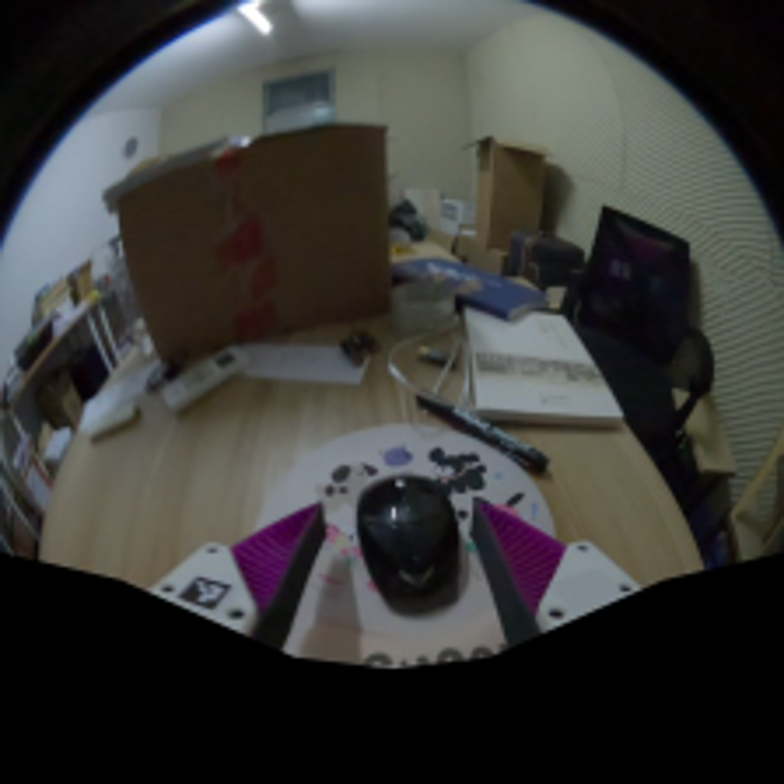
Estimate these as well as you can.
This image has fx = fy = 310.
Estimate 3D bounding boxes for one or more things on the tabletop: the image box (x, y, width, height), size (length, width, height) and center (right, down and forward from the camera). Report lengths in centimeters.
- black marker pen: [416, 396, 134, 76], [13.9, 1.5, 1.6], [8.3, 3.8, 27.7] cm

